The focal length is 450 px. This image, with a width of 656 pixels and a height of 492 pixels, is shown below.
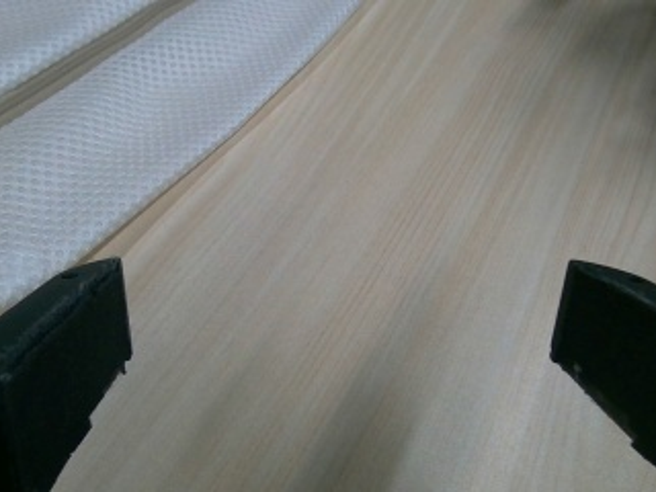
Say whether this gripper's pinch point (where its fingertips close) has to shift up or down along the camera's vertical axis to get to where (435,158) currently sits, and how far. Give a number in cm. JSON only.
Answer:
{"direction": "up", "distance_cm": 4.4}

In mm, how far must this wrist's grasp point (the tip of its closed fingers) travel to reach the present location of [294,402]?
46

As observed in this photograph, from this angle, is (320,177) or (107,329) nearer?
(107,329)

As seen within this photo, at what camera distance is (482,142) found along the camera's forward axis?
0.640ft

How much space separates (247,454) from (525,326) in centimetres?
10.0

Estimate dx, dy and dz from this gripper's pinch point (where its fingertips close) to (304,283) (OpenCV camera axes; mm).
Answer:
(-11, 5, 39)

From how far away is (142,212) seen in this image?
158 mm

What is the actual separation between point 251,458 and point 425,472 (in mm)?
50

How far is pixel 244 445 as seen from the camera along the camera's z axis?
0.412 feet

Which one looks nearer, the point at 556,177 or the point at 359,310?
the point at 359,310

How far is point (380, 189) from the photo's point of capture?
17.6cm

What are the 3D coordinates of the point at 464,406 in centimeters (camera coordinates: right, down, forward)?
(4.2, 4.9, 13.9)

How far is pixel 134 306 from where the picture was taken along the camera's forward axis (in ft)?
0.463

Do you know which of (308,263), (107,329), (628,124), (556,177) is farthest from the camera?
(628,124)

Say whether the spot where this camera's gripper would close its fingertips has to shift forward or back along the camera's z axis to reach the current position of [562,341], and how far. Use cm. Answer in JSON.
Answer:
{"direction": "back", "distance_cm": 2.3}

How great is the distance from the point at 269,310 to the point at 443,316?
0.059 meters

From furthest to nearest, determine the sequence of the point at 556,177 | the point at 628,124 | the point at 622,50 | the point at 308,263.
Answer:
the point at 622,50, the point at 628,124, the point at 556,177, the point at 308,263

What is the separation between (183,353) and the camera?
136 mm

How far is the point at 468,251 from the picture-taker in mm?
167

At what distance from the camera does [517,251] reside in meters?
0.169

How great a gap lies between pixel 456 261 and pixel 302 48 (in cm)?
11.8

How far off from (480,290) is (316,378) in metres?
0.066

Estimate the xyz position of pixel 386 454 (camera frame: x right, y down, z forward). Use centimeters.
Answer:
(1.7, 6.0, 12.9)

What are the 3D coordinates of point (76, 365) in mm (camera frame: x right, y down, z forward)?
(-40, 19, 69)

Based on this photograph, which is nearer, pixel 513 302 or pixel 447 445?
pixel 447 445

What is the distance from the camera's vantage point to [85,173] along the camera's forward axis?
0.537 feet

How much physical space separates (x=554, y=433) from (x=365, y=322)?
0.065m
